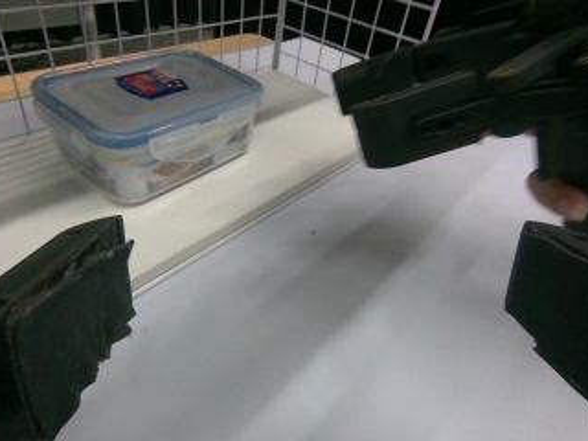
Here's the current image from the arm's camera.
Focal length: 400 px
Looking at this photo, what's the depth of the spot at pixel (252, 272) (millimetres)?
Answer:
230 millimetres
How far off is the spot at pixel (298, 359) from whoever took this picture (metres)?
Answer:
0.194 metres
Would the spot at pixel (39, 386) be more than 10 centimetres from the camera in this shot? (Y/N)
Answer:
N
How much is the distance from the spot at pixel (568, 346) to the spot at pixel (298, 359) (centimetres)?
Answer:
13.5 centimetres
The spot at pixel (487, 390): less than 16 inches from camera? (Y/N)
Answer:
Y
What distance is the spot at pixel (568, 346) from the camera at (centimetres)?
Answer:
7.6 centimetres
